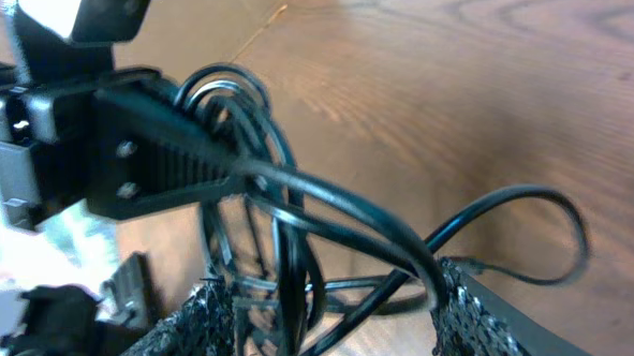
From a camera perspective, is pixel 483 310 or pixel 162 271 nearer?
pixel 483 310

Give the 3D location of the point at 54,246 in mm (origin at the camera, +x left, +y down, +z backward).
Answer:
(664, 172, -876)

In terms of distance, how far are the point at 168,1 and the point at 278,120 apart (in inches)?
16.68

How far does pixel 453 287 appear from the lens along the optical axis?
81 mm

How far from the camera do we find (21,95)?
140 millimetres

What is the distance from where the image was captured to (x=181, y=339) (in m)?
0.070

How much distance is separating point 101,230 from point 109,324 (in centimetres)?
60.6

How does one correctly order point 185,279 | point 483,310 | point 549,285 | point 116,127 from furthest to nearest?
1. point 185,279
2. point 549,285
3. point 116,127
4. point 483,310

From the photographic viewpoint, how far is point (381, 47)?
566 mm

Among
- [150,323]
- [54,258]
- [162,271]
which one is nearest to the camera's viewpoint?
[150,323]

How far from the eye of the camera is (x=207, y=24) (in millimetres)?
832

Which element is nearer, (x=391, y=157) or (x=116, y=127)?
(x=116, y=127)

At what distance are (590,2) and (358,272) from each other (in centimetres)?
40.2

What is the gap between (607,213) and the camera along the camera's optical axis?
10.65 inches

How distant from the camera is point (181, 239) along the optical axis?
0.580 m

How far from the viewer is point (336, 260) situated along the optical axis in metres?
0.388

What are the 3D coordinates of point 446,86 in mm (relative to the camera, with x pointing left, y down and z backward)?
(-165, -117, -439)

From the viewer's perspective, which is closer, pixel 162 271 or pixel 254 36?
pixel 162 271

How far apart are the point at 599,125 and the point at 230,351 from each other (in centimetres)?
36.5

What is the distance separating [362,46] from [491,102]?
282 mm

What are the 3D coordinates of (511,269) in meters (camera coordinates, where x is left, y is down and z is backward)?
(-0.161, 0.076, -0.287)

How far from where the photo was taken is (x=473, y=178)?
35.1 cm

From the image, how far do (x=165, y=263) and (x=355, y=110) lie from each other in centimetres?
38.9
